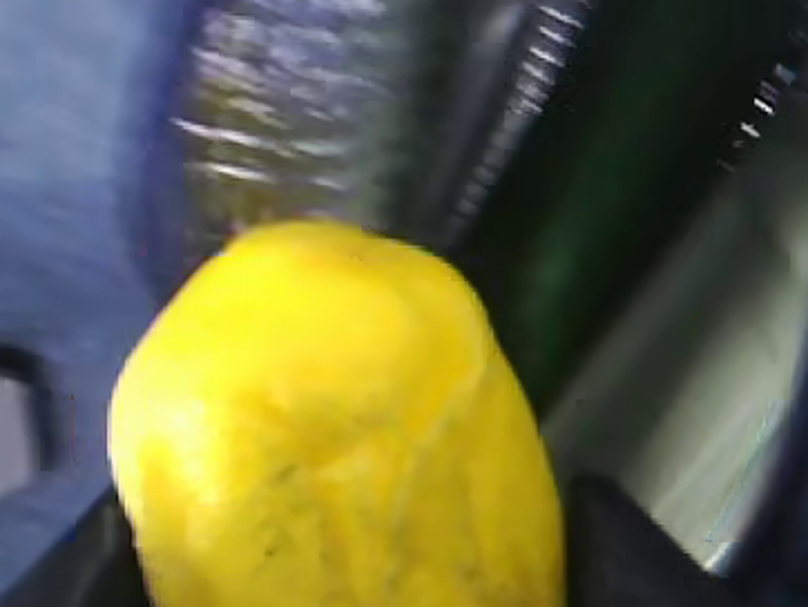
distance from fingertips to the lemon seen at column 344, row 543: 0.023 meters
